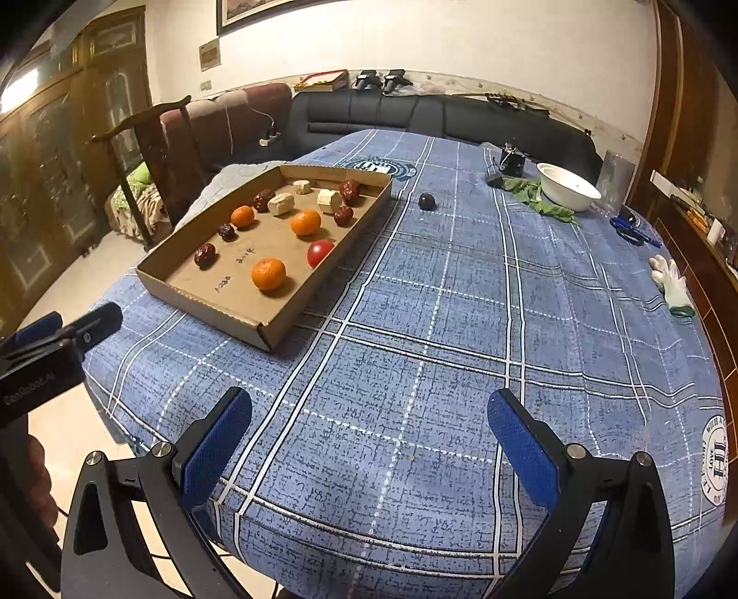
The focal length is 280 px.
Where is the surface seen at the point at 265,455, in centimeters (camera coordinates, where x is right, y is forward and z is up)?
(-6.1, 14.9, -9.0)

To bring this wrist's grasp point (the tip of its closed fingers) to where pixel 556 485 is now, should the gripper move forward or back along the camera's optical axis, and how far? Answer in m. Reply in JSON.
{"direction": "back", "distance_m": 0.077}

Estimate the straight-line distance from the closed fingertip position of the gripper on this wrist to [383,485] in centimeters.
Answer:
6.9

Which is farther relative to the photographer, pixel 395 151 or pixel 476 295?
pixel 395 151

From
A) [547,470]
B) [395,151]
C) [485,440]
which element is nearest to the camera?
[547,470]

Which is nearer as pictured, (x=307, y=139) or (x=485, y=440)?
(x=485, y=440)

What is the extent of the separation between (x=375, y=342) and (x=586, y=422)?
0.620ft

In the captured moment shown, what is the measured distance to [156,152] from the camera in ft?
2.353

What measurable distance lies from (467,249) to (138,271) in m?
0.370

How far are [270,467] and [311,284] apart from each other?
0.143 m

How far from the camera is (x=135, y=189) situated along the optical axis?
4.751 ft

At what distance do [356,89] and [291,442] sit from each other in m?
1.706

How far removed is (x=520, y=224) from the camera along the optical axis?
361 mm

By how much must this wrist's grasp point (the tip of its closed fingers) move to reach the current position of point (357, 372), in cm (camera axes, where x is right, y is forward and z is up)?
(-0.7, 7.2, -1.0)

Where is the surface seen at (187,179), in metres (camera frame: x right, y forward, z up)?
(-0.714, 0.881, 0.512)

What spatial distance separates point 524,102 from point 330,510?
5.613 feet

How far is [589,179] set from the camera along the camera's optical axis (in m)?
0.958

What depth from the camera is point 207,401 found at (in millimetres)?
162

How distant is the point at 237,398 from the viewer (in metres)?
0.092

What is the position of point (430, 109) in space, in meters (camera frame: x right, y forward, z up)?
(0.316, 1.125, 0.973)

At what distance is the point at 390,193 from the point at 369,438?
352mm

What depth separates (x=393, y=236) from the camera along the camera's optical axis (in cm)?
32.6

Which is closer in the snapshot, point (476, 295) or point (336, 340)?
point (336, 340)

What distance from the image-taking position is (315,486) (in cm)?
13.8

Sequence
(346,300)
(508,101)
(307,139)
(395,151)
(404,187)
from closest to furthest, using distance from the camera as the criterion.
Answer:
(346,300), (404,187), (395,151), (508,101), (307,139)

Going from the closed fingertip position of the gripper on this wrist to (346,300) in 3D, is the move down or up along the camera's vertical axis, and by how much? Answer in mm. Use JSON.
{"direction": "up", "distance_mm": 43}

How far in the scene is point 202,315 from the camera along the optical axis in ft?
0.703
